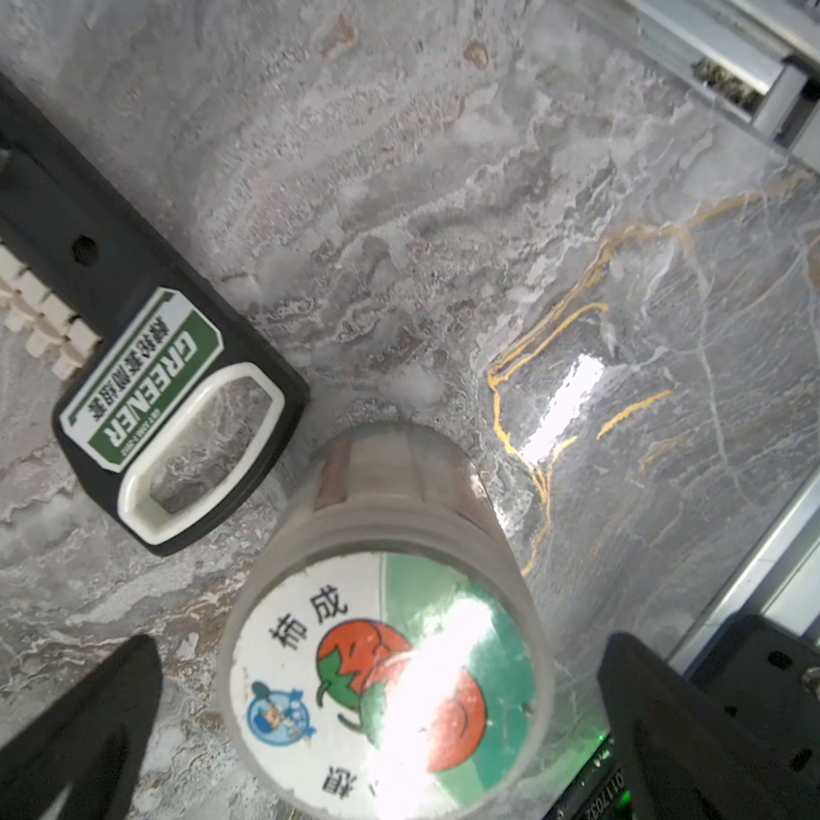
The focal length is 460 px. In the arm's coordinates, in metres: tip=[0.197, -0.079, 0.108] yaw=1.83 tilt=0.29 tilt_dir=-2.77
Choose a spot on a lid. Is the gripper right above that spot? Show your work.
Lid: pixel (376, 682)
Where the gripper would land: (392, 614)
Offset right in the image ≈ -0.004 m
Offset up in the image ≈ -0.018 m
Image right, in the arm's axes = (cos(yaw), sin(yaw)) = (cos(1.83), sin(1.83)) = (-0.256, 0.967)
Image up, in the arm's axes = (-sin(yaw), cos(yaw)) = (-0.967, -0.256)
Move = offset right × image right + offset up × image up = -0.004 × (-0.256, 0.967) + (-0.018) × (-0.967, -0.256) = (0.018, 0.001) m
New position = tip + move = (0.197, -0.079) + (0.018, 0.001) = (0.215, -0.078) m
Distance to move = √(0.018² + 0.001²) = 0.018 m
Lined up (within 0.02 m)? 0.018 < 0.02, so yes
